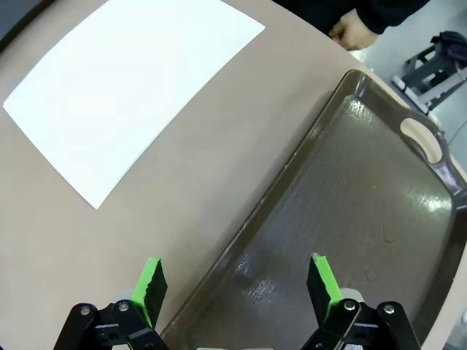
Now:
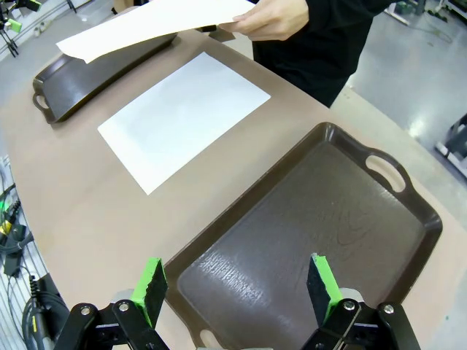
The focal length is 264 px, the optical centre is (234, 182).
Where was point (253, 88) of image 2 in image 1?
[236, 14]
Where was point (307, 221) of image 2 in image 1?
[347, 217]
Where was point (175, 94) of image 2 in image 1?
[114, 29]
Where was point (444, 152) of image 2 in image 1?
[402, 86]
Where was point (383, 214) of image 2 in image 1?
[422, 193]
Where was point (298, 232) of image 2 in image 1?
[337, 235]
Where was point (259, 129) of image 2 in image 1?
[258, 76]
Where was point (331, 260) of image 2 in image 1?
[377, 264]
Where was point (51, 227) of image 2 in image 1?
out of view
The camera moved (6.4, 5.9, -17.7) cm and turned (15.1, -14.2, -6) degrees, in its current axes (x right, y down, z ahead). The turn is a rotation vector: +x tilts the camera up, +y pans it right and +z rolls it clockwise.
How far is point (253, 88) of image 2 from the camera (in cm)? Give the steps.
Same point in image 1: (236, 14)
Lens distortion: too large to triangulate
Depth by eye ≈ 51.4 cm
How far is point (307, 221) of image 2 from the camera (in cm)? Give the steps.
Same point in image 1: (347, 217)
Lens distortion: too large to triangulate
Depth by eye ≈ 38.7 cm
